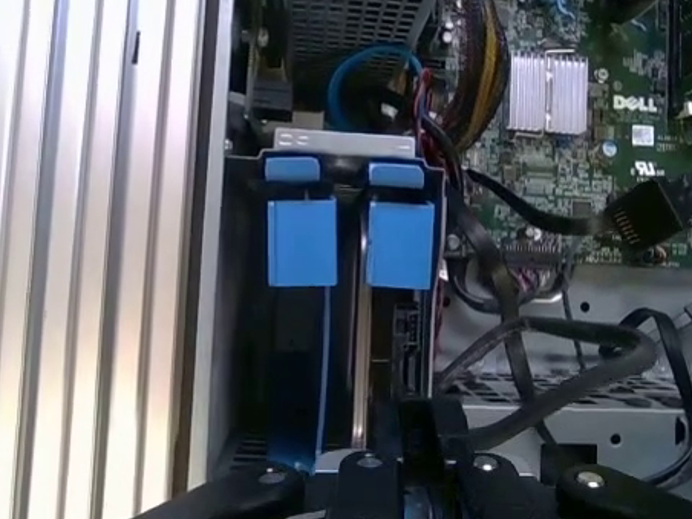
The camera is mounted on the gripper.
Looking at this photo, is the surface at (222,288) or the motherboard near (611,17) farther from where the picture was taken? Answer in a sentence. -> Of the pair the surface at (222,288) and the motherboard near (611,17), the one farther out is the motherboard near (611,17).
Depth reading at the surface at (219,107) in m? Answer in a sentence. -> The distance from the camera to the surface at (219,107) is 0.172 m.
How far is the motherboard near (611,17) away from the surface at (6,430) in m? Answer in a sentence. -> In the real scene, the motherboard near (611,17) and the surface at (6,430) are separated by 0.396 m, point to point.
